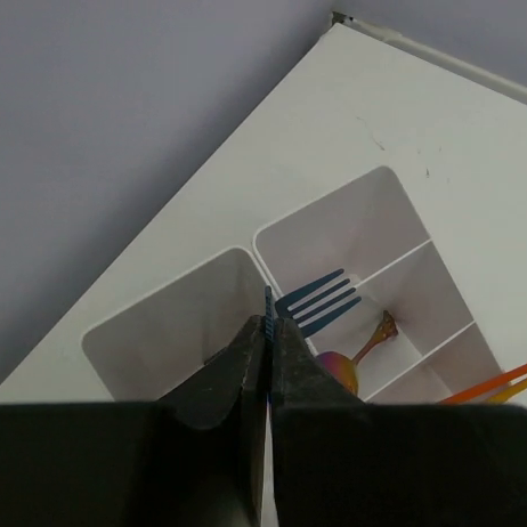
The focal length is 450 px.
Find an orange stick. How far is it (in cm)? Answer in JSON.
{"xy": [477, 390], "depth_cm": 26.3}
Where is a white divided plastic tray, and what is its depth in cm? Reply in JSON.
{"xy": [363, 228], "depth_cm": 29.9}
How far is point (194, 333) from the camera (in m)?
0.28
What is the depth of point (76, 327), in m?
0.35
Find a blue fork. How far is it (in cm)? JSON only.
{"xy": [307, 316], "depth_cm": 21.0}
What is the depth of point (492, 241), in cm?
38.4
